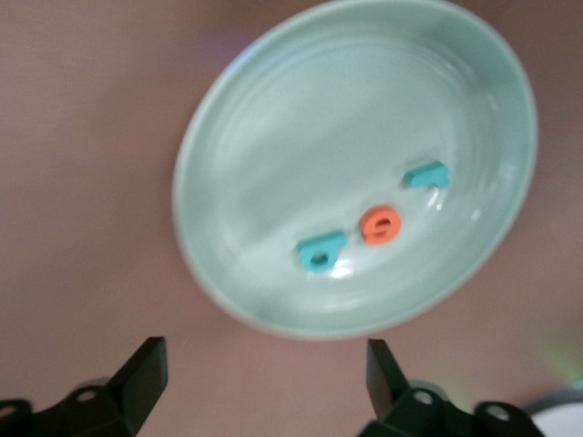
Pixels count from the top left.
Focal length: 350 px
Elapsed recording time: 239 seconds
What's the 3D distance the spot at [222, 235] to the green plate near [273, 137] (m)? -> That's roughly 0.064 metres.
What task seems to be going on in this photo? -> Picking or placing small pieces
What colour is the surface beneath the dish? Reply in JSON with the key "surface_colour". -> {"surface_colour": "pinkish brown"}
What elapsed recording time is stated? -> The stated elapsed recording time is 239 seconds.
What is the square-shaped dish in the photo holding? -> The dish is actually oval or round rather than square, and it holds a few small colorful pieces.
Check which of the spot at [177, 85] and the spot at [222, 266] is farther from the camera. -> The spot at [222, 266] is the more distant one.
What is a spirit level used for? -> A spirit level is used to check whether a surface is perfectly horizontal or vertical.
